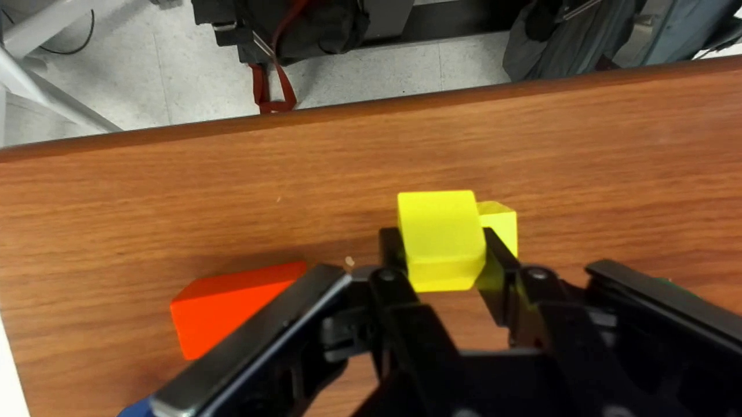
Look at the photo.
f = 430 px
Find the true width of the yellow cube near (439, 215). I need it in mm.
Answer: 29 mm
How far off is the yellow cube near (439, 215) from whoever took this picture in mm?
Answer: 161 mm
